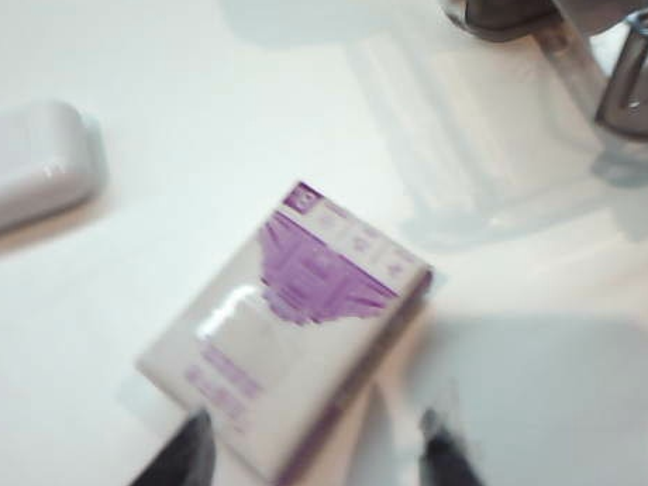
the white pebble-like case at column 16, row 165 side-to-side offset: Left by 12 cm.
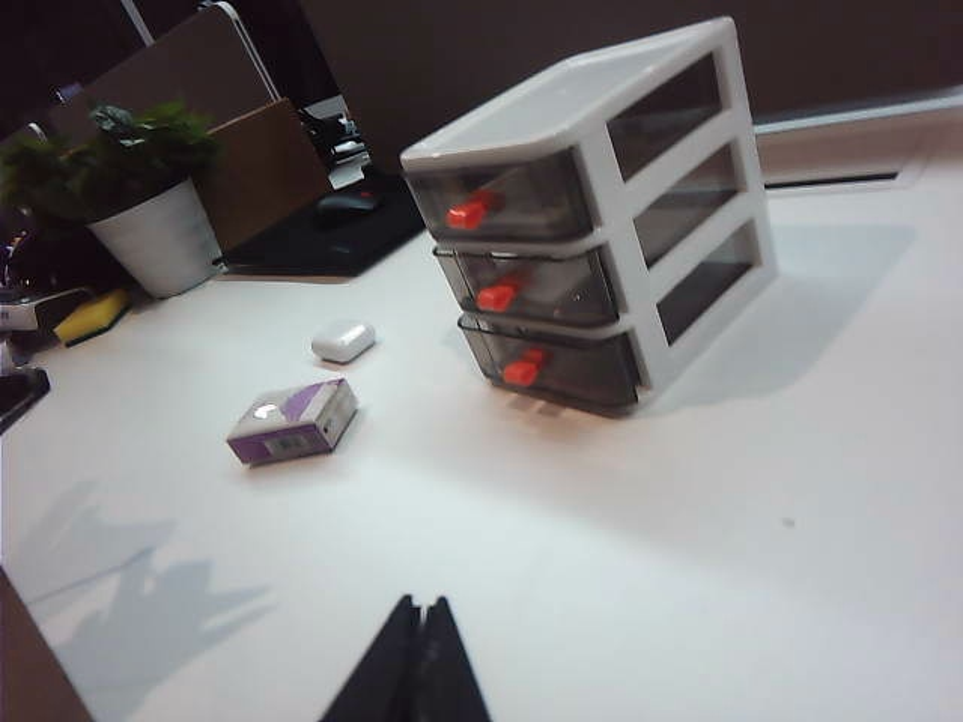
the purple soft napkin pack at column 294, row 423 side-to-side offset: Left by 13 cm.
